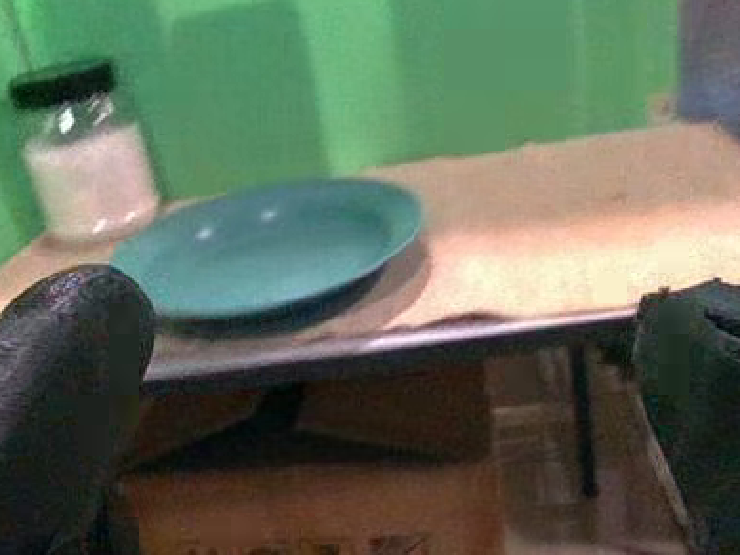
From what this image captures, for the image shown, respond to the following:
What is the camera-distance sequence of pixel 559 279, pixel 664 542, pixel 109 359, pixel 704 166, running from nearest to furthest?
pixel 109 359 → pixel 559 279 → pixel 704 166 → pixel 664 542

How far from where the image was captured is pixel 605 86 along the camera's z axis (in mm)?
691

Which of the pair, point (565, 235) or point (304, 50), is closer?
point (565, 235)

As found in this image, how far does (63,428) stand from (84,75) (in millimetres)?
616

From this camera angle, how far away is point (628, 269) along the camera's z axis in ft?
1.61

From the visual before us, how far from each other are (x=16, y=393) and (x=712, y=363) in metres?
0.07

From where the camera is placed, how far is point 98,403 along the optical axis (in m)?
0.08

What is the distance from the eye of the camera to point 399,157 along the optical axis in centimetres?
71.7

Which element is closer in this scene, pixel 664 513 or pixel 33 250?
pixel 33 250

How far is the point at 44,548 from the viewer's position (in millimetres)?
70

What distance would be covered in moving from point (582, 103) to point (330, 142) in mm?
228

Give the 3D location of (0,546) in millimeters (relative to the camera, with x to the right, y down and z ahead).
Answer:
(-30, 22, 63)

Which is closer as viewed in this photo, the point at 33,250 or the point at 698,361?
the point at 698,361

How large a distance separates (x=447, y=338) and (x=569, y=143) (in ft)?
1.06

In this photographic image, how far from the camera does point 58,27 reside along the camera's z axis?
0.67 meters

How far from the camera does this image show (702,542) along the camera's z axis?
86 millimetres

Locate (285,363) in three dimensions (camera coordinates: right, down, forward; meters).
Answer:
(-0.049, 0.049, 0.447)

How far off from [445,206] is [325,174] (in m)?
0.15

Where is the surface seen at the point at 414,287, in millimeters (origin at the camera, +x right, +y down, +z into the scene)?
(28, 6, 510)

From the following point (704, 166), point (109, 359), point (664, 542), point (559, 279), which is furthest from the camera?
point (664, 542)

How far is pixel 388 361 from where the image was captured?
45.2 centimetres

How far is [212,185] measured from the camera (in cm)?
72.9

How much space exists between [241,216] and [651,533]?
0.80 m
